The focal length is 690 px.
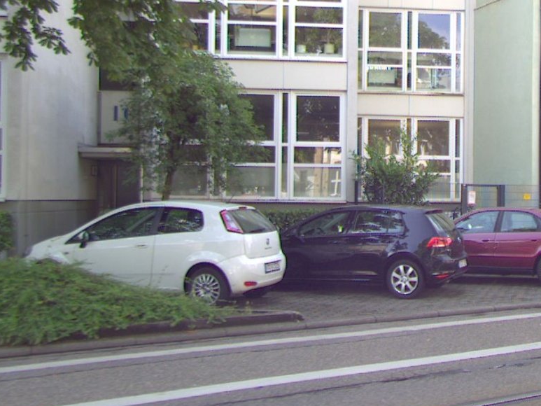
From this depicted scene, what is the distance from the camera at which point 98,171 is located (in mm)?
20395

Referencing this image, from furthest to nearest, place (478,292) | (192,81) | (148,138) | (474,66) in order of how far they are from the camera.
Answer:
(474,66) → (148,138) → (192,81) → (478,292)

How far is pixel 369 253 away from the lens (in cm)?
1097

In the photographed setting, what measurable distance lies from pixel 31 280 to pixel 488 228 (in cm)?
775

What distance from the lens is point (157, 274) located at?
32.9 feet

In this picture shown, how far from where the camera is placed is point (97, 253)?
10438 mm

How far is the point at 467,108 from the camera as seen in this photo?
23808mm

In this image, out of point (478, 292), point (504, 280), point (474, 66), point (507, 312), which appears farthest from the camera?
point (474, 66)

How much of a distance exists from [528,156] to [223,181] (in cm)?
1015

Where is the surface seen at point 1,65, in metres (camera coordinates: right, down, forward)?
(-5.51, -2.77, 15.75)

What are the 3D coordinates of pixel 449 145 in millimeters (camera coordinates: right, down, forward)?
(6400, -1952, 23977)

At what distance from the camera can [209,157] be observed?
16988 mm

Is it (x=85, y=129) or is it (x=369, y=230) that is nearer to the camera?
(x=369, y=230)

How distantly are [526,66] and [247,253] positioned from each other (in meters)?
14.7

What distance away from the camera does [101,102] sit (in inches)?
795

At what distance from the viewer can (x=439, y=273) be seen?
10.7 m

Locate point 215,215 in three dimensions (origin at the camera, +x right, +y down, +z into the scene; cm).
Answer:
(-72, 17, 996)

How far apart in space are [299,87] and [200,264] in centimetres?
1008

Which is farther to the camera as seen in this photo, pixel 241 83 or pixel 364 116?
pixel 364 116

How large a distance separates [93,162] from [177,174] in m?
2.49

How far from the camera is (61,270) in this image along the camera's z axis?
8.66m

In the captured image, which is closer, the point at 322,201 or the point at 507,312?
the point at 507,312

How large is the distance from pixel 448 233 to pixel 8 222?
9421 millimetres
